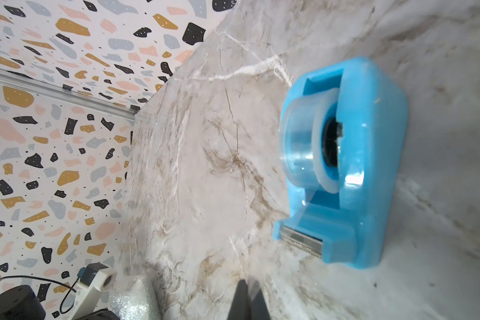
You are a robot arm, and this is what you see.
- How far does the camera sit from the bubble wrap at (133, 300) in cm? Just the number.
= 32
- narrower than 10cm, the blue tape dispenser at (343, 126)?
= Yep.
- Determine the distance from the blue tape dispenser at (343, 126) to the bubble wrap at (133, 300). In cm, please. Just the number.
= 38
